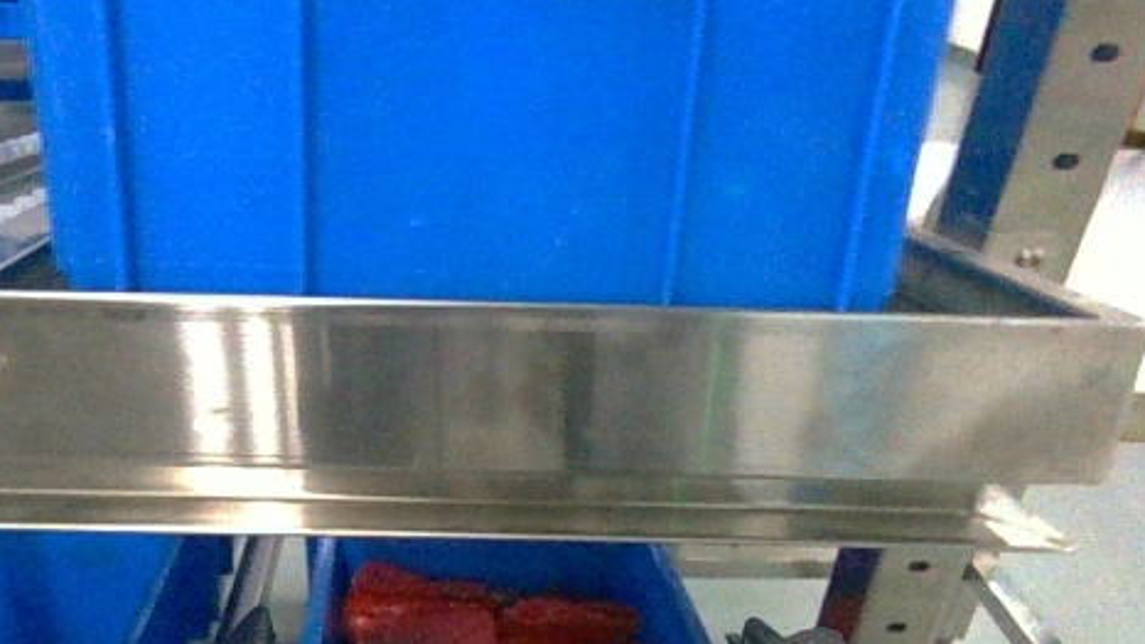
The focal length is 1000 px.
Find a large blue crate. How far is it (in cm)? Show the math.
Pixel: (549, 60)
Endpoints: (35, 65), (937, 65)
Apparent size = 937 − 35 = 902 px
Actual size ≈ 31.3 cm
Depth = focal length × actual size / apparent size = 1000 × 31.3 / 902 = 34.7 cm
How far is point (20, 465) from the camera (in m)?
0.39
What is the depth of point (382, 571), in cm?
104.0
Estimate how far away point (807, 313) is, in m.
0.36
